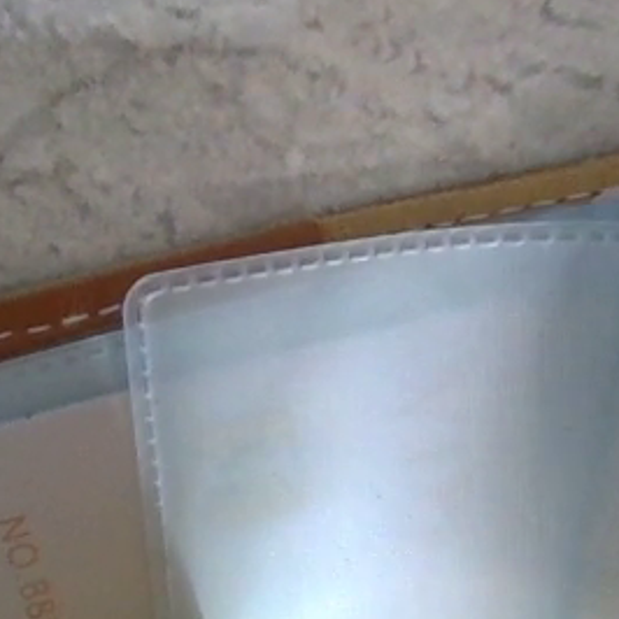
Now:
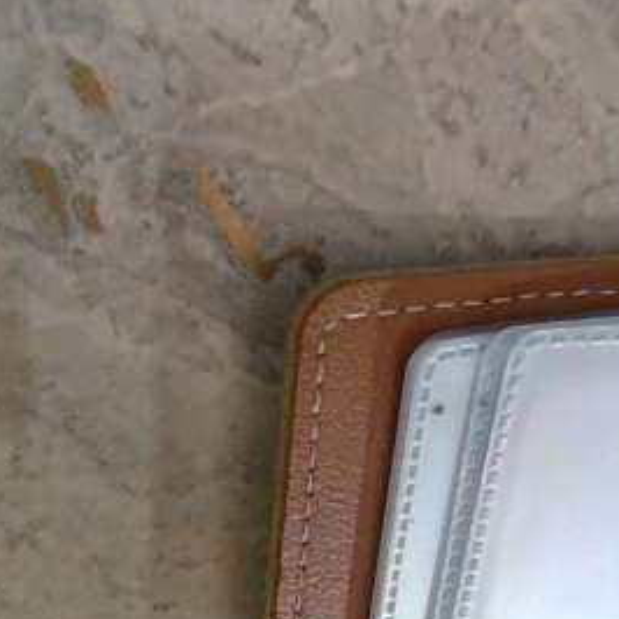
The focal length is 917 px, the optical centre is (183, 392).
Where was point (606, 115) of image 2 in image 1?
out of view
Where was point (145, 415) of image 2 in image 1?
out of view
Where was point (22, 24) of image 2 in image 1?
out of view
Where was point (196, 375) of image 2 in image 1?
out of view
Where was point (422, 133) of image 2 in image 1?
out of view
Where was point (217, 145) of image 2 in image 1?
out of view
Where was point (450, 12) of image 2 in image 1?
out of view
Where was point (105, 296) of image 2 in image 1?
out of view
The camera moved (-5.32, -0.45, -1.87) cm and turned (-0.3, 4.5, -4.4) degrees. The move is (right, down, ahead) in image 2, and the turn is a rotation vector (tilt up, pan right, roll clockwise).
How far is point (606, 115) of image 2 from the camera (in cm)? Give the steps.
In image 1: out of view, so can't triangulate
Depth: about 8.6 cm
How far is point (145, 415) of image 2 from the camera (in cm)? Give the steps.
In image 1: out of view, so can't triangulate
Depth: about 9.1 cm
